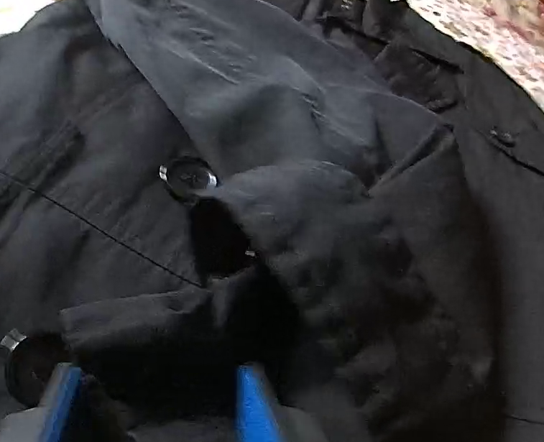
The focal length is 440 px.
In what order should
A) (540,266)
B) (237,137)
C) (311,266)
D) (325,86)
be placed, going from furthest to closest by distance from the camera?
(325,86)
(540,266)
(237,137)
(311,266)

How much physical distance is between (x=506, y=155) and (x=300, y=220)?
29.6 centimetres

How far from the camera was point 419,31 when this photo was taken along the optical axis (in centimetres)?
47.2

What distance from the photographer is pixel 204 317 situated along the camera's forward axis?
115 mm

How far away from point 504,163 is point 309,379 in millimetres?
275

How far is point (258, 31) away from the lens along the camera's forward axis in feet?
0.973

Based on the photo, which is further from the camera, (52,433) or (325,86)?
(325,86)

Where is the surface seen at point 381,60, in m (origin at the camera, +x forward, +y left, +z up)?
(0.354, -0.099, 0.135)

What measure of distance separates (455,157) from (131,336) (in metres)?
0.149

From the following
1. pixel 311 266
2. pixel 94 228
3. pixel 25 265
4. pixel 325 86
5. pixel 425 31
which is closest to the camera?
pixel 311 266

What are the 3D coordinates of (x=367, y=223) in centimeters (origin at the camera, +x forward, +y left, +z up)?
(11.2, -2.5, 0.0)

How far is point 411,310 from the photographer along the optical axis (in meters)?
0.109

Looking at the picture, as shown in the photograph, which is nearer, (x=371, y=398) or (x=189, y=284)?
(x=371, y=398)

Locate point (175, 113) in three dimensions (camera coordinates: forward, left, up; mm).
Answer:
(197, 43, 50)

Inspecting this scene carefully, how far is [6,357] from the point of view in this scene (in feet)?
0.347

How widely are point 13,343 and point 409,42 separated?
1.467ft

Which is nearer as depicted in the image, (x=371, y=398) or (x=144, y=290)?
(x=371, y=398)

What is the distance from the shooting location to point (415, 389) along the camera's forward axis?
0.103 metres

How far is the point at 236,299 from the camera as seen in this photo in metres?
0.117

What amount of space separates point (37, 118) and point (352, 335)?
0.540ft

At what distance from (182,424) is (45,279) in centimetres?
6.5

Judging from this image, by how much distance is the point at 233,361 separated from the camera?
0.121m

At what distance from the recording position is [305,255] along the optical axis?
3.97 inches
